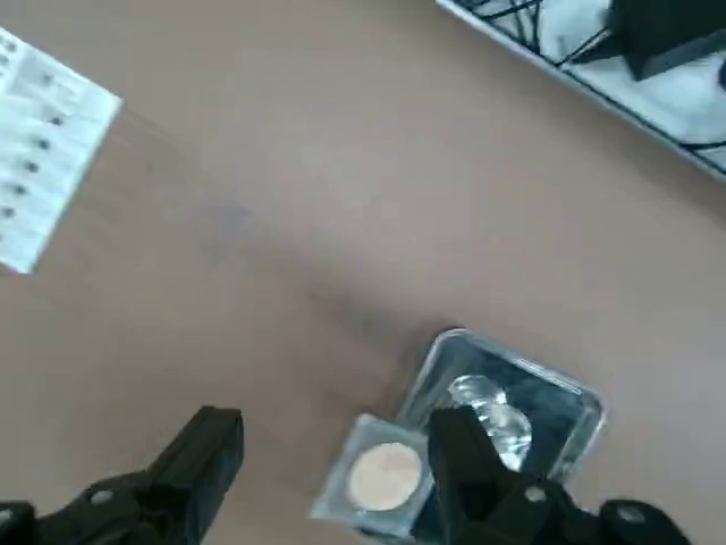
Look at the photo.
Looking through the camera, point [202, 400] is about 19.4 inches away.
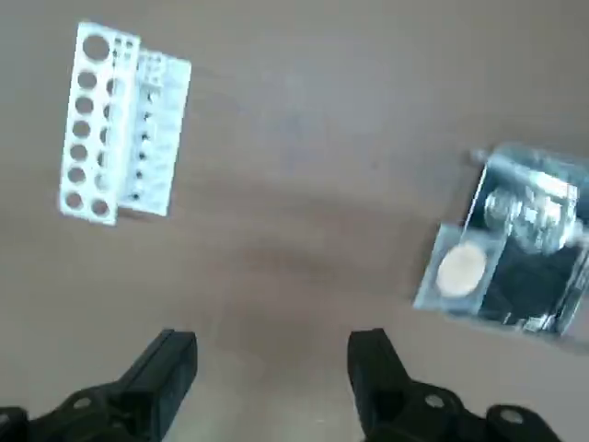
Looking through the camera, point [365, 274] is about 21.5 inches away.
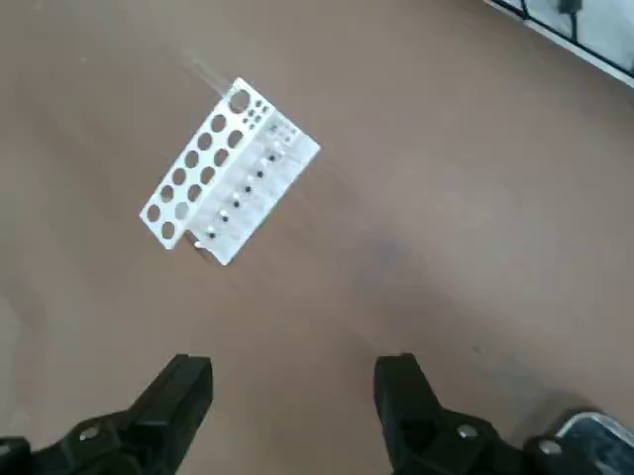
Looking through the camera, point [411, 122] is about 18.9 inches away.
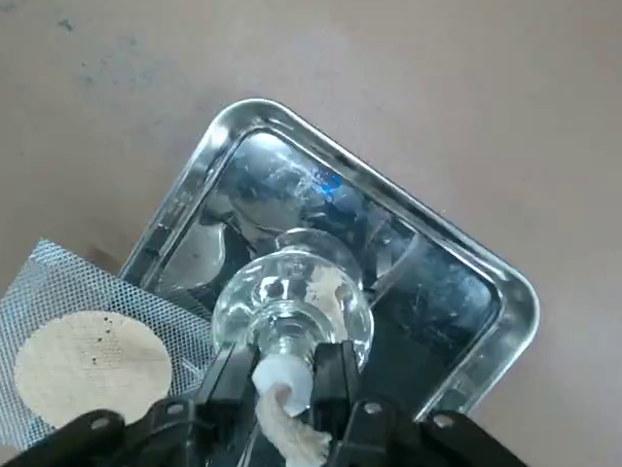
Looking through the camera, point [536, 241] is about 8.8 inches away.
